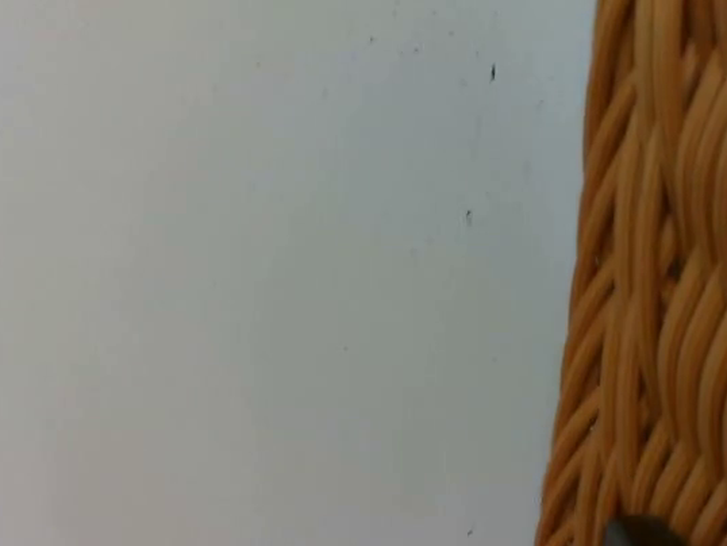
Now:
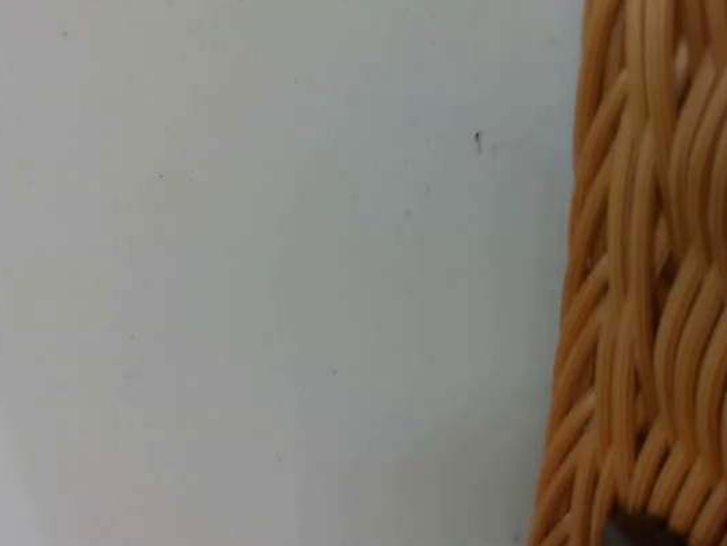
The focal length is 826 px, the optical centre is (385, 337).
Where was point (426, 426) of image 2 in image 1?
[415, 441]
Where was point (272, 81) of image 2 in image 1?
[342, 155]
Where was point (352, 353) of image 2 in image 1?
[366, 363]
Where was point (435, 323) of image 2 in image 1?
[434, 358]
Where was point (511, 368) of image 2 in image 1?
[490, 411]
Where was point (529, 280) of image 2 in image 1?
[510, 342]
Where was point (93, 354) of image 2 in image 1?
[181, 309]
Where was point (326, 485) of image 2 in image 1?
[329, 466]
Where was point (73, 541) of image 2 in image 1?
[133, 447]
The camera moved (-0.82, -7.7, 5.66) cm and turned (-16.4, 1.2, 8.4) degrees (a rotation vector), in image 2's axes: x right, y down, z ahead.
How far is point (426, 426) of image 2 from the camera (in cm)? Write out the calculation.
Same point in image 1: (415, 441)
Lens distortion: small
With the camera's turn undone = (415, 441) rotated by (16.4, -1.2, -8.4) degrees = (395, 199)
Parallax in y = 199 - 426 = -227 px
Pixels from centre = 199 - 337 = -138 px
Depth = (focal length * move down - pixels from centre * move ahead) / parallax = (826 * (-7.7) - (-138) * 5.66) / (-227) = (-6360.2 - (-781.08)) / (-227) = -5579.12 / (-227) = 24.6 cm
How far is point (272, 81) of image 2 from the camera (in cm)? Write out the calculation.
Same point in image 1: (342, 155)
Lens distortion: small
With the camera's turn undone = (342, 155) rotated by (16.4, -1.2, -8.4) degrees = (271, -106)
Parallax in y = -106 - 81 = -187 px
Pixels from centre = -106 - 337 = -443 px
Depth = (focal length * move down - pixels from centre * move ahead) / parallax = (826 * (-7.7) - (-443) * 5.66) / (-187) = (-6360.2 - (-2507.38)) / (-187) = -3852.82 / (-187) = 20.6 cm
